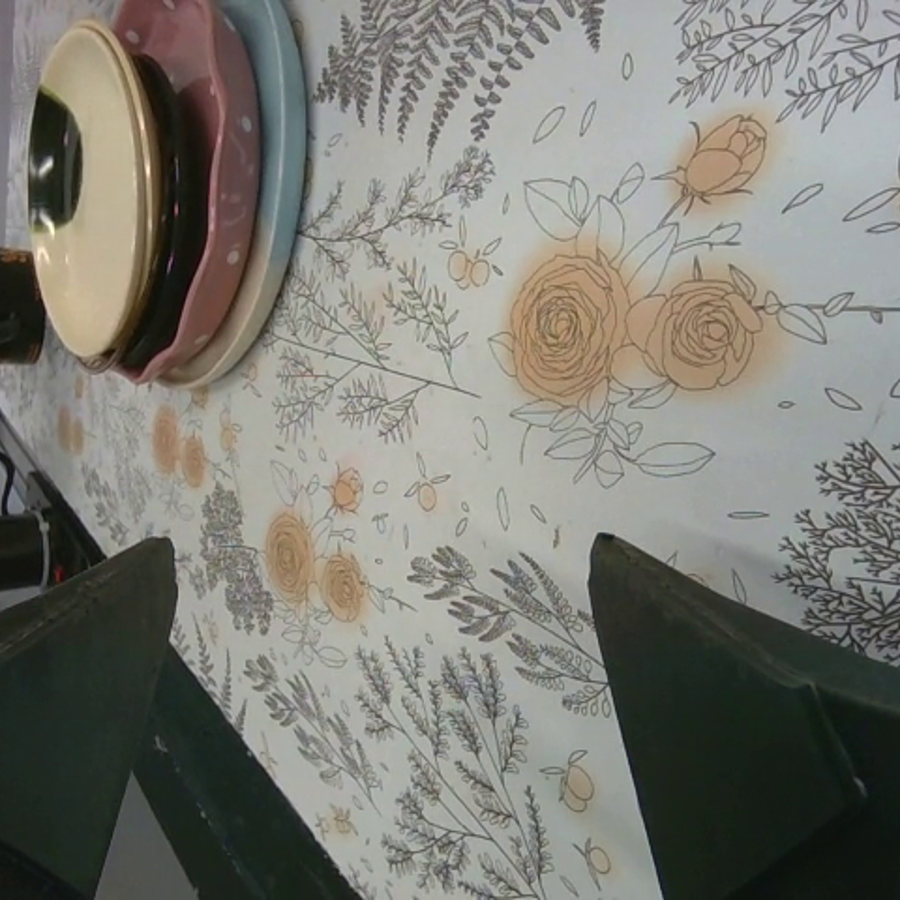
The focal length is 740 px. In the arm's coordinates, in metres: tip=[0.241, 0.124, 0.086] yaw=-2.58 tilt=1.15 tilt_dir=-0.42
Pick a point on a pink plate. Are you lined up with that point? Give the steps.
Pink plate: pixel (186, 36)
Where the gripper would land if lowered vertically: (604, 528)
Error right in the picture ≈ -0.218 m
Error up in the picture ≈ 0.217 m
Picture right, in the arm's axes = (cos(yaw), sin(yaw)) = (cos(-2.58), sin(-2.58)) = (-0.846, -0.533)
Picture up, in the arm's axes = (-sin(yaw), cos(yaw)) = (0.533, -0.846)
Move = error right * picture right + error up * picture up = -0.218 * (-0.846, -0.533) + 0.217 * (0.533, -0.846) = (0.300, -0.067) m
Target = tip + move = (0.241, 0.124) + (0.300, -0.067) = (0.541, 0.057) m
Distance to move = sqrt(0.300^2 + (-0.067)^2) = 0.307 m
Lined up (within 0.02 m)? 0.307 >= 0.02, so no
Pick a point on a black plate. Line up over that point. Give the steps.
Black plate: pixel (186, 214)
Where the gripper would land if lowered vertically: (604, 528)
Error right in the picture ≈ -0.182 m
Error up in the picture ≈ 0.120 m
Picture right, in the arm's axes = (cos(yaw), sin(yaw)) = (cos(-2.58), sin(-2.58)) = (-0.846, -0.533)
Picture up, in the arm's axes = (-sin(yaw), cos(yaw)) = (0.533, -0.846)
Move = error right * picture right + error up * picture up = -0.182 * (-0.846, -0.533) + 0.120 * (0.533, -0.846) = (0.218, -0.005) m
Target = tip + move = (0.241, 0.124) + (0.218, -0.005) = (0.459, 0.119) m
Distance to move = sqrt(0.218^2 + (-0.005)^2) = 0.218 m
Lined up before the move (within 0.02 m)? 0.218 >= 0.02, so no
